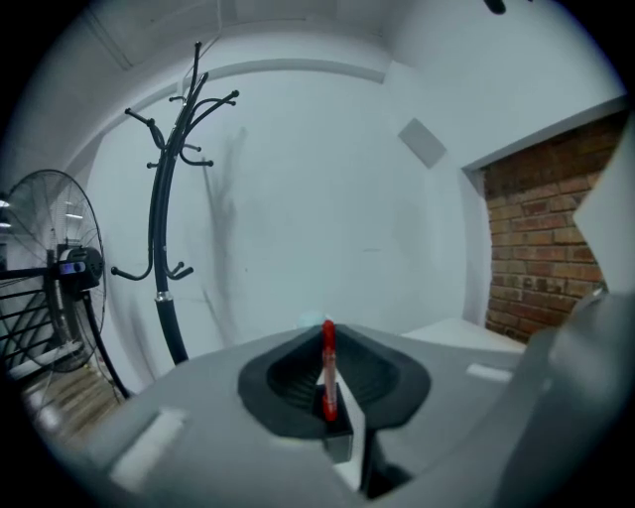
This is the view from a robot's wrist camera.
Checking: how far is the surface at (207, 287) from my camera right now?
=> approximately 47.6 cm
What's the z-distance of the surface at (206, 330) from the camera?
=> approximately 46.5 cm
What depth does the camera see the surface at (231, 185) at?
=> approximately 49.9 cm
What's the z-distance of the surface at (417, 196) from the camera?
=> approximately 61.2 cm
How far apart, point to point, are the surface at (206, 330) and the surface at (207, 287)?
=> approximately 18.4 cm
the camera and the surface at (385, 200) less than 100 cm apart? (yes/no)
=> yes
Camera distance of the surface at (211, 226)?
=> approximately 48.5 cm
